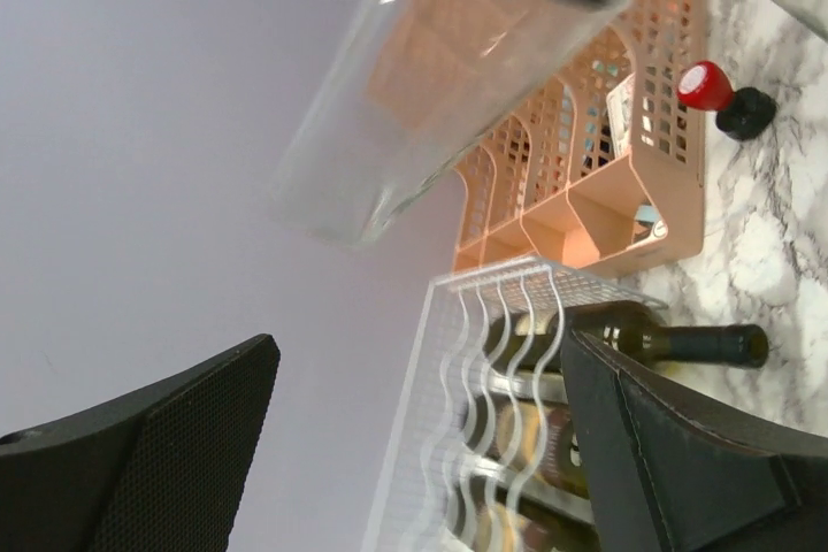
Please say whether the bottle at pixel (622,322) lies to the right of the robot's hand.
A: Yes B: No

A

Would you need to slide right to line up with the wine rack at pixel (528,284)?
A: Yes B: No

A

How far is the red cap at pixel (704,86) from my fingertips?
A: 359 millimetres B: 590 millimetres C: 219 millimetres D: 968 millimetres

A

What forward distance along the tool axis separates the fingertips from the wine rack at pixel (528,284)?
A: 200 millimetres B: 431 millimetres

A

